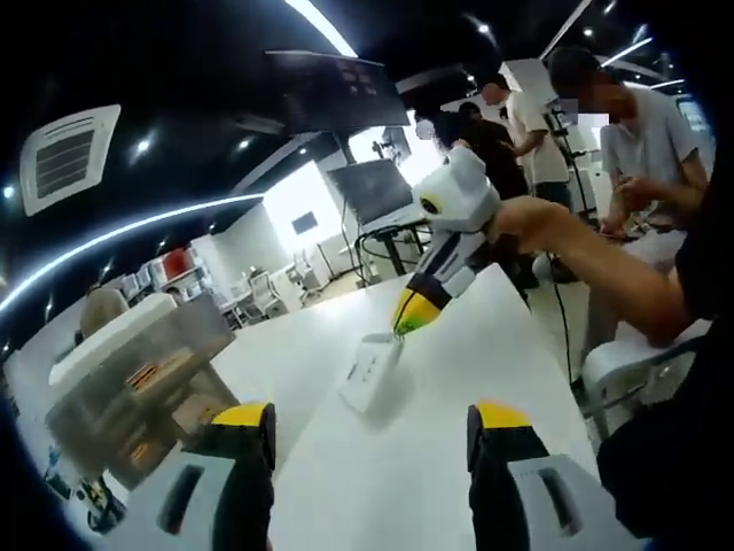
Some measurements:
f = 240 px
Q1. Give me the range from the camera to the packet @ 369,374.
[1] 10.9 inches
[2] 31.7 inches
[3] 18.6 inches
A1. [1]

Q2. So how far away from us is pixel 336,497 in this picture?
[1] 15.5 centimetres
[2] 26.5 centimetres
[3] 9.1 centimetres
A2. [1]

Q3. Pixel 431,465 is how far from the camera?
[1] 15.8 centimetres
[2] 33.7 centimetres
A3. [1]

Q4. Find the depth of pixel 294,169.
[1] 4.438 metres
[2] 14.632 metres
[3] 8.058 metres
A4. [1]

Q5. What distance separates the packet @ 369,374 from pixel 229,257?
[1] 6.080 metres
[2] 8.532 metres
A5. [1]

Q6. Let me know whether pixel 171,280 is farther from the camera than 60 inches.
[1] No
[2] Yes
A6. [2]

